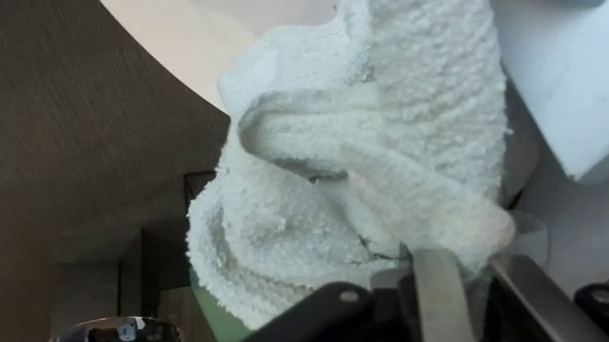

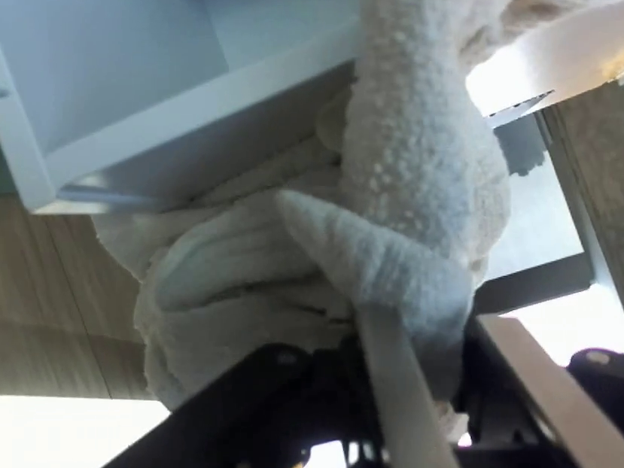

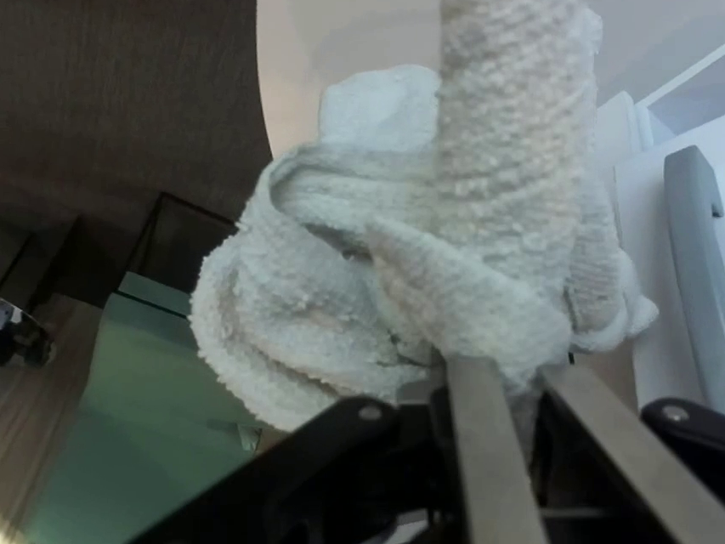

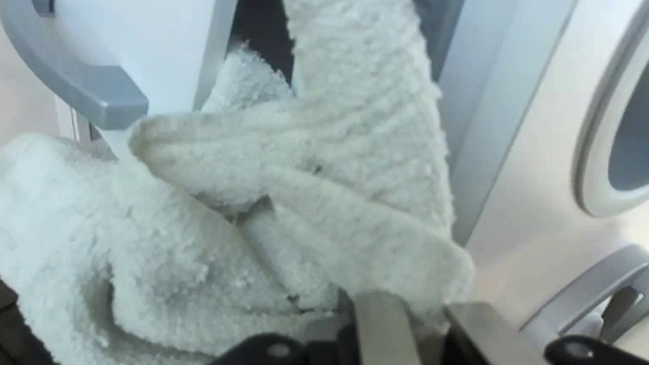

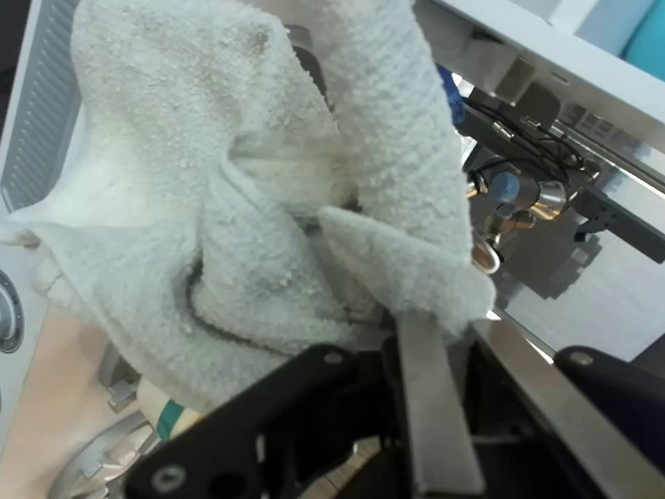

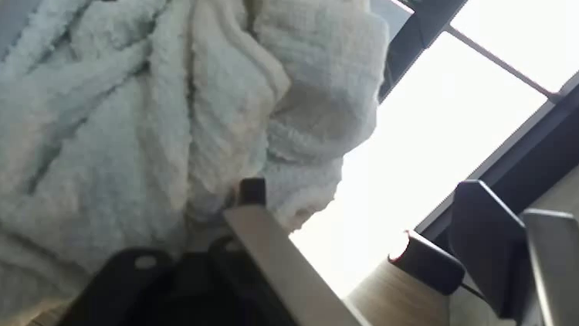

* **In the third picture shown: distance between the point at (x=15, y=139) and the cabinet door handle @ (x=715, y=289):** 1.8 meters
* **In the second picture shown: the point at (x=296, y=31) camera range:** 0.4 meters
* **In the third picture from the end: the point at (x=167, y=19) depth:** 0.2 meters
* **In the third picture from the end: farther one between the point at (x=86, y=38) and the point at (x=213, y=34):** the point at (x=86, y=38)
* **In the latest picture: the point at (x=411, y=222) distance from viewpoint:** 3.7 meters
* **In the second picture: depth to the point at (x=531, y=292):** 3.1 meters
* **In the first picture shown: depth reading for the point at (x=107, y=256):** 2.0 meters
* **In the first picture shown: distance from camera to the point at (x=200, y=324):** 2.2 meters
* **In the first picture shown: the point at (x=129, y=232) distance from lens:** 1.9 meters
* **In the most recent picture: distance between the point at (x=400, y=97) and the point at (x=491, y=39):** 0.6 meters
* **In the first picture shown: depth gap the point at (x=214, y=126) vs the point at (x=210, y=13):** 1.2 meters
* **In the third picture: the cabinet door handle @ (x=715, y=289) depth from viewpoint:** 0.2 meters
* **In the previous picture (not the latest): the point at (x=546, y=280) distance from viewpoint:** 3.3 meters
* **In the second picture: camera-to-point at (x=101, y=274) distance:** 3.0 meters
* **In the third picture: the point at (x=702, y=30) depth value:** 0.4 meters
